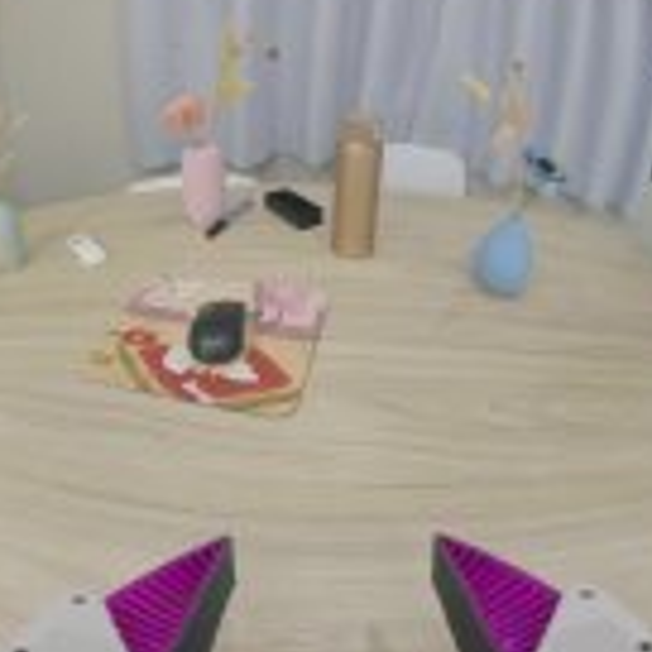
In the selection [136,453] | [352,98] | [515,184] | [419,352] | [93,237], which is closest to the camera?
[136,453]

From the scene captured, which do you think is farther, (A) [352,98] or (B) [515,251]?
(A) [352,98]

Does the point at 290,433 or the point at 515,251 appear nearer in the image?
the point at 290,433

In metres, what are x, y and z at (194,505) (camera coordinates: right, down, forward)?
(-0.110, 0.145, 0.311)

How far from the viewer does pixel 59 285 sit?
0.558m

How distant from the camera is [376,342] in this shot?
47.8 centimetres

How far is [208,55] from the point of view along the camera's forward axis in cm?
96.2

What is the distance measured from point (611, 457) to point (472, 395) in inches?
7.03

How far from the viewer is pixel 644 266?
2.501 ft

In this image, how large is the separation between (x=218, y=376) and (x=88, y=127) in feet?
3.971

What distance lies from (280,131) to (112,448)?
3.519 ft

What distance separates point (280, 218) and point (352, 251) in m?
0.183

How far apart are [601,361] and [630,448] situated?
14.6cm

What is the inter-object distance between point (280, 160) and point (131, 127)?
1.669 ft

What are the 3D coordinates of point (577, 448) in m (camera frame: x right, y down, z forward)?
(0.267, 0.120, 0.372)

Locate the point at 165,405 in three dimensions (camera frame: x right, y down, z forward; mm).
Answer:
(-161, 75, 393)

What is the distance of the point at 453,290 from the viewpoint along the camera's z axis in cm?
57.6

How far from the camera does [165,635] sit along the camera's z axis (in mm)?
80

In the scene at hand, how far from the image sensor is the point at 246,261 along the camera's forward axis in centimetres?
60.5

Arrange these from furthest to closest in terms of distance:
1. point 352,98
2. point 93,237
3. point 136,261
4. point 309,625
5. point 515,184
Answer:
point 515,184 > point 352,98 > point 93,237 > point 136,261 > point 309,625

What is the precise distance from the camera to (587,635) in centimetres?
6.3

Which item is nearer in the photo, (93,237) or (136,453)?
(136,453)

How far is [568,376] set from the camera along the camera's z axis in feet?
1.496
